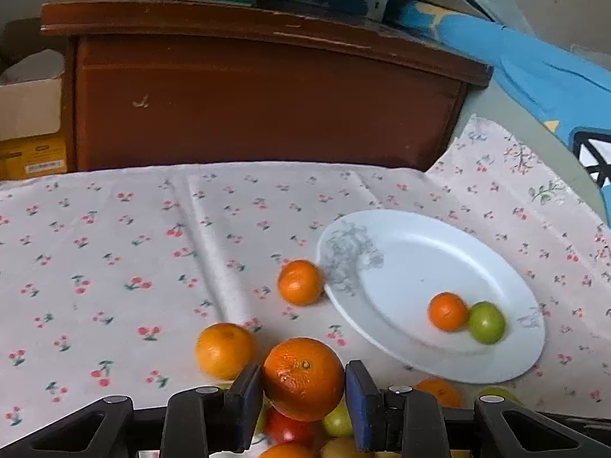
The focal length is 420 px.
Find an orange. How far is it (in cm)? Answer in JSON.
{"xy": [301, 373], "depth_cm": 14.1}
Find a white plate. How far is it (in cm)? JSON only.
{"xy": [386, 261], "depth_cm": 34.7}
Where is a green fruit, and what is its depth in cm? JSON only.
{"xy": [486, 322], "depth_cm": 28.1}
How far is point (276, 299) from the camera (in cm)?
29.0
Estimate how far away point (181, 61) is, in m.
0.327
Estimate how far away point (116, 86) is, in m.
0.318
